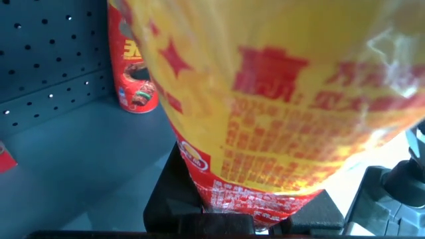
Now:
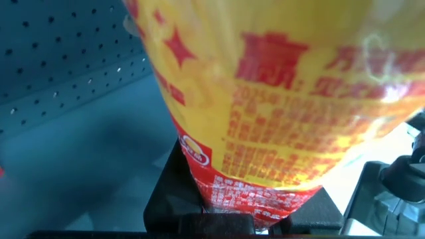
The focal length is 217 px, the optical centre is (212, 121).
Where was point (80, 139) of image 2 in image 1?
[74, 142]
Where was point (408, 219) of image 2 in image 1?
[409, 224]
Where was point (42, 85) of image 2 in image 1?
[35, 88]
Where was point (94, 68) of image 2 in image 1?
[89, 71]
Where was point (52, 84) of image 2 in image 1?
[46, 86]
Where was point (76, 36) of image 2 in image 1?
[70, 39]
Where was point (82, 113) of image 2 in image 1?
[77, 116]
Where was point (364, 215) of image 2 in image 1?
[365, 219]
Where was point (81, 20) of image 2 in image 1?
[75, 22]
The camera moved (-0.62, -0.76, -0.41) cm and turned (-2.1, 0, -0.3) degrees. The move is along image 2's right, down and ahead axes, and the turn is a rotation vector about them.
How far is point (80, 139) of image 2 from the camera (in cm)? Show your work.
Match in image 1: (74, 142)
Lens distortion: small
Without the rotation = (74, 142) rotated by (2.1, 0, 0.3) degrees = (74, 133)
Parallax in x = 74 - 80 = -6 px, too small to triangulate
Estimated depth ~ 30.8 cm
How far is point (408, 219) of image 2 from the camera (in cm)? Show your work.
Match in image 1: (409, 224)
Lens distortion: small
Without the rotation = (409, 224) rotated by (2.1, 0, 0.3) degrees = (405, 215)
Parallax in y = 215 - 219 = -4 px, too small to triangulate
Estimated depth ~ 39.6 cm
